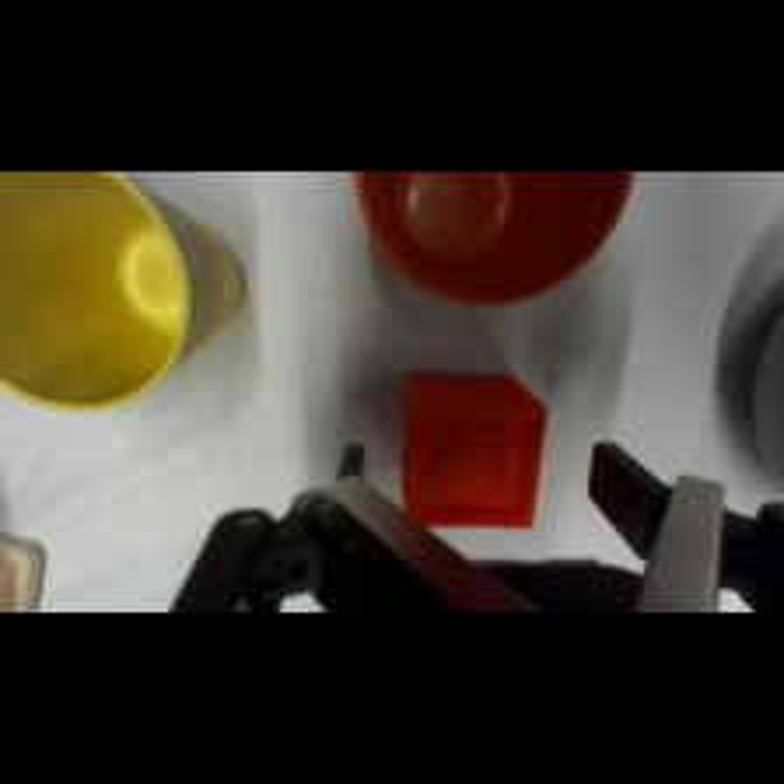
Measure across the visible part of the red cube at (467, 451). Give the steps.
Actual span ≈ 5.6 cm
Endpoints: (404, 451), (540, 451)
Span in pixels = 540 - 404 = 136 px
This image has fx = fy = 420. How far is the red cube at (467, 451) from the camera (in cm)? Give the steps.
Depth = focal length · actual span / span in pixels = 420 · 5.6 / 136 = 17.3 cm
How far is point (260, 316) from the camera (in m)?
0.21
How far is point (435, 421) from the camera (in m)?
0.17
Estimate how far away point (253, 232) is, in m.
0.20
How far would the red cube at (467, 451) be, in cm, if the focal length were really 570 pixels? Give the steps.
Depth = focal length · actual span / span in pixels = 570 · 5.6 / 136 = 23.5 cm
